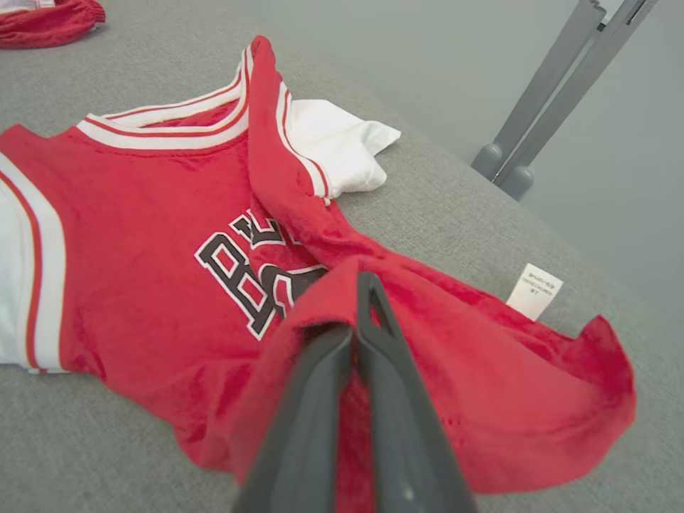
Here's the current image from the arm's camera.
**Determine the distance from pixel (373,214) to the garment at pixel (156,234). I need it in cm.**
15.1

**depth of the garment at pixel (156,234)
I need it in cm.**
21.5

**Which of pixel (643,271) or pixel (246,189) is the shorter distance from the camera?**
pixel (246,189)

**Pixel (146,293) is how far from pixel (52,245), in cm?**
5.8

